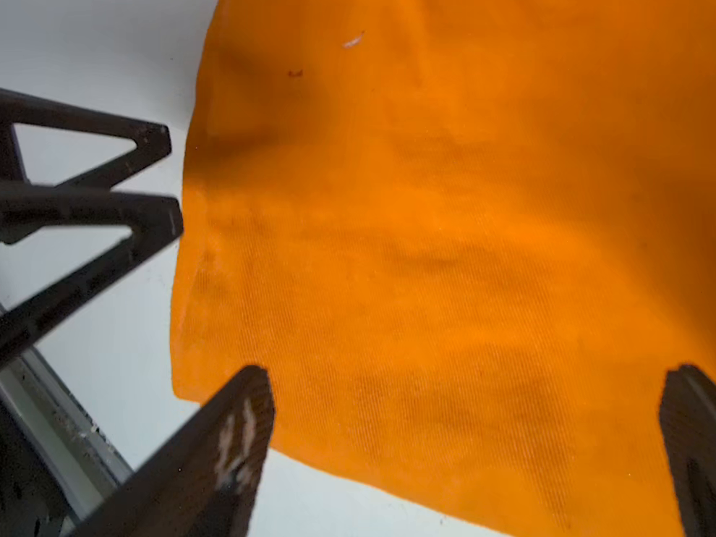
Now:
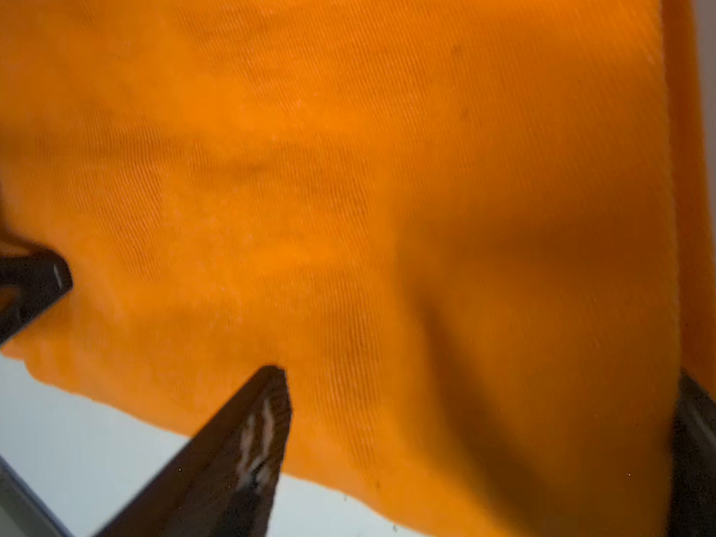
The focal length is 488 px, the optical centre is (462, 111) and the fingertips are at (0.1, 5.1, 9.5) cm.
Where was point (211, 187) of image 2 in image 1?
[402, 274]
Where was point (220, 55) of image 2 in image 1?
[419, 171]
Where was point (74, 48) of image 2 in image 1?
[290, 150]
